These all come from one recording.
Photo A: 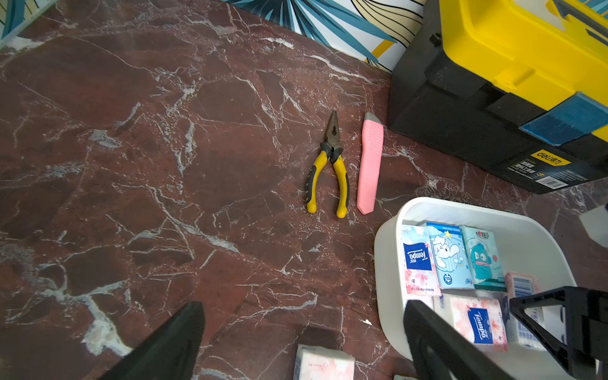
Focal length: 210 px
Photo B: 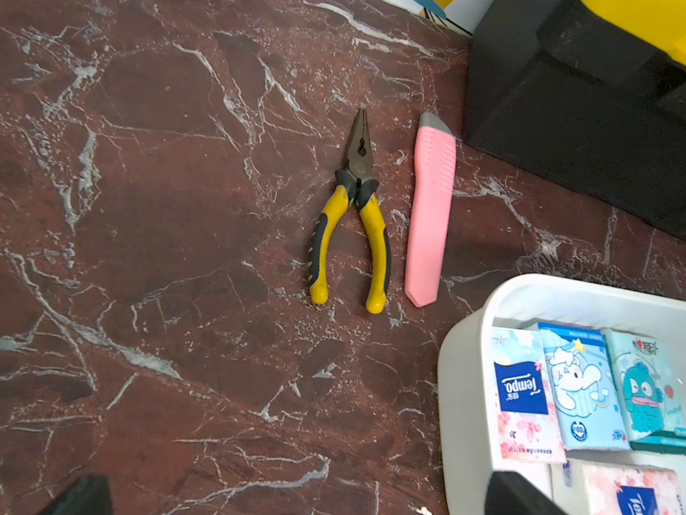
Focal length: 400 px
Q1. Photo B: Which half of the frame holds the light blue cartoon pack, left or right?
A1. right

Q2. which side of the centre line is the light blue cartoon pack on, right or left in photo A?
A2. right

